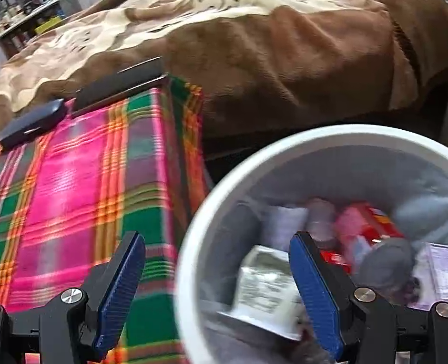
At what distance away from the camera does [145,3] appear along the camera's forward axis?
1105 millimetres

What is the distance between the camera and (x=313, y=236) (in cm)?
24.4

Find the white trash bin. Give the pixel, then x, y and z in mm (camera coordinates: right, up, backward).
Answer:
[316, 139], at (77, 34, -234)

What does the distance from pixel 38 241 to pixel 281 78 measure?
50.9cm

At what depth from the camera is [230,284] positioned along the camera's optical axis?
219mm

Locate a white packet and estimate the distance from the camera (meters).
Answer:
(264, 286), 0.201 meters

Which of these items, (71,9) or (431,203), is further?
(71,9)

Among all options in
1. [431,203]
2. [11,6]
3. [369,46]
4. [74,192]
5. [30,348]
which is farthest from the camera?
[11,6]

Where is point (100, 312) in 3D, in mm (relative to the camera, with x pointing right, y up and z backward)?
(-33, -36, -71)

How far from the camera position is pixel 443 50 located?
0.506 m

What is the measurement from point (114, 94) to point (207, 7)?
21.40 inches

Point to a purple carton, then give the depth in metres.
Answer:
(445, 277), 0.148 metres

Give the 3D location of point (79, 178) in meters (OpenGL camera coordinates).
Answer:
(-0.154, 0.003, -0.289)

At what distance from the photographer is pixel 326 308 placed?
0.255ft

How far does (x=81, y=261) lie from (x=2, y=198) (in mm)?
202

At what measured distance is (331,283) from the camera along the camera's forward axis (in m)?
0.083

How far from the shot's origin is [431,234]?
20.6 cm

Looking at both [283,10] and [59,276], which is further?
[283,10]

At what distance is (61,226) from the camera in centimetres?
24.7

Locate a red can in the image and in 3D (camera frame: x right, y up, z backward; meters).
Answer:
(364,224), at (0.110, -0.035, -0.211)

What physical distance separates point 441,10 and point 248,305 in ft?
2.444
